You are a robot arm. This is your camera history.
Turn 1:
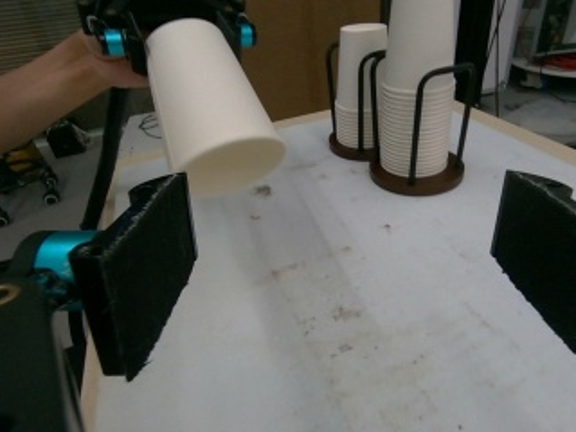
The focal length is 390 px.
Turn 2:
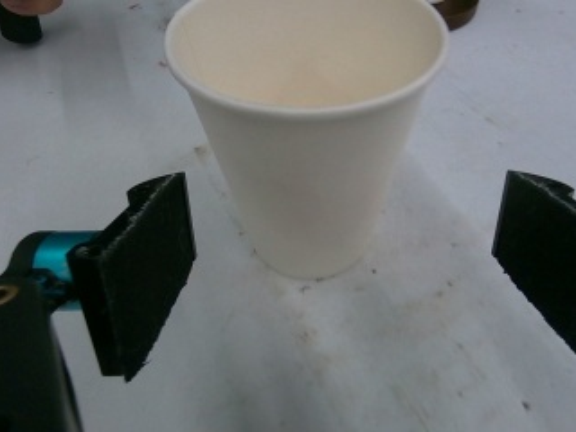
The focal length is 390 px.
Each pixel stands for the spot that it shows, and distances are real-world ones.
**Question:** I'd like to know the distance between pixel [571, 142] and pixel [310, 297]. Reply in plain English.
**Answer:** 0.17 metres or so.

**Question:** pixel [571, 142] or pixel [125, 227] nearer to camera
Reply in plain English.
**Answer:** That's pixel [125, 227].

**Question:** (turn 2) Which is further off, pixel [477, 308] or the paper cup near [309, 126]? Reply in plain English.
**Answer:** That's pixel [477, 308].

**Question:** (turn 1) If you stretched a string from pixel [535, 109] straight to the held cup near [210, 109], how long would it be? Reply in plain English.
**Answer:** Around 2.44 metres, point to point.

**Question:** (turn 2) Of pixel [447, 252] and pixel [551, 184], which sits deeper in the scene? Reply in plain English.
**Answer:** Pixel [447, 252], it's more distant.

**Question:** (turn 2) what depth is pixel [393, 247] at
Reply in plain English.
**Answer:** 0.17 metres or so.

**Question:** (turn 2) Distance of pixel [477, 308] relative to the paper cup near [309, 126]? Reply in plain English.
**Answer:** Close to 0.11 metres.

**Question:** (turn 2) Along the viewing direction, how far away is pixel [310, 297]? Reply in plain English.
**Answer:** Estimated at 0.15 metres.

